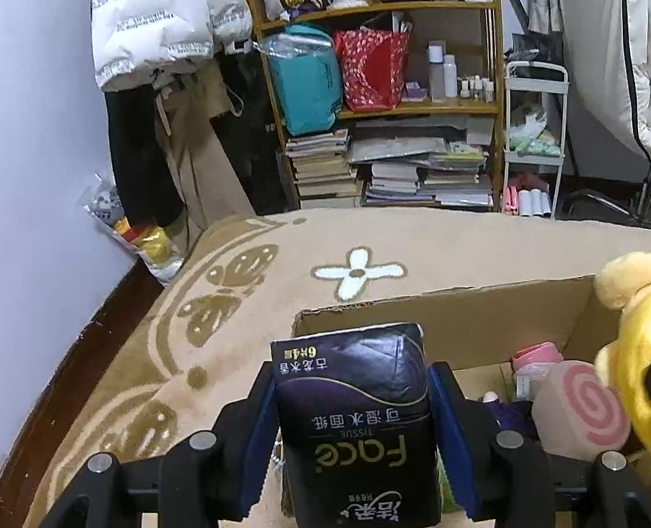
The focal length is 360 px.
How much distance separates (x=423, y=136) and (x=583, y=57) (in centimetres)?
56.9

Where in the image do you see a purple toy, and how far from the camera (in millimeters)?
(511, 412), 233 millimeters

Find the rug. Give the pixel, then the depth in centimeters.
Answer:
(244, 306), 44.1 centimeters

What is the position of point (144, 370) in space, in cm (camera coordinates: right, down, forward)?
(-22.7, 12.9, 39.7)

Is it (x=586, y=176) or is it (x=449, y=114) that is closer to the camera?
(x=449, y=114)

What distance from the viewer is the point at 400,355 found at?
0.102m

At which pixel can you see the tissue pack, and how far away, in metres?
[358,429], 0.097 metres

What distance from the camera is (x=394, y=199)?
1156 millimetres

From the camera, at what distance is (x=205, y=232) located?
0.727 m

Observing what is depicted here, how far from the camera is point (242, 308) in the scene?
0.437 meters

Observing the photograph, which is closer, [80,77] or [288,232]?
[288,232]

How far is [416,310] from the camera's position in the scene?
25.1 centimetres

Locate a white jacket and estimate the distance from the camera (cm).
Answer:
(155, 13), 60.3 cm

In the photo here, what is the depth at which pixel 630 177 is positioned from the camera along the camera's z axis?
1075 mm

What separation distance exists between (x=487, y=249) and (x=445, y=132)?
0.761 meters

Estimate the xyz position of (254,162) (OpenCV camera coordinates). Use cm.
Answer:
(-24.4, -34.5, 118.9)

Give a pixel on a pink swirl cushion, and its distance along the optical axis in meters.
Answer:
[584, 412], 0.171 meters

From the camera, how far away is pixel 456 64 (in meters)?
1.009

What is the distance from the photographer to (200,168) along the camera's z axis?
3.517ft

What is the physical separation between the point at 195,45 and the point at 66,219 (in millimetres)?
669

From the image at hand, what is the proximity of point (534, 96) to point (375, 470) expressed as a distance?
1.289m
